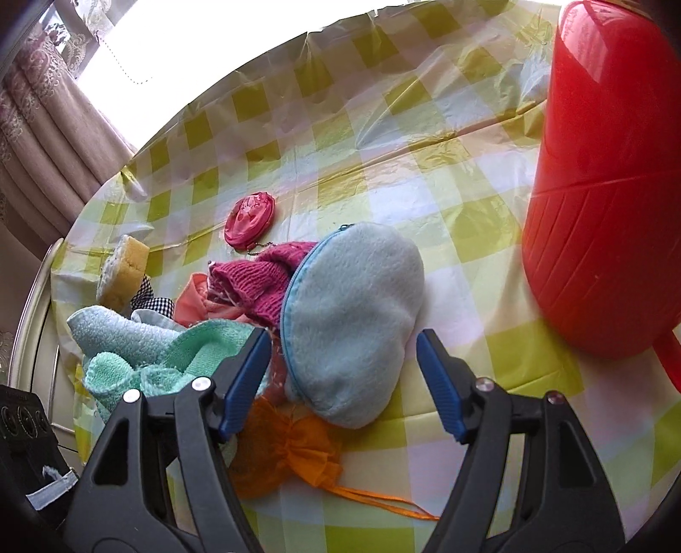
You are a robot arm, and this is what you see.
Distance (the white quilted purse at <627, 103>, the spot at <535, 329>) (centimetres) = No white quilted purse in this image.
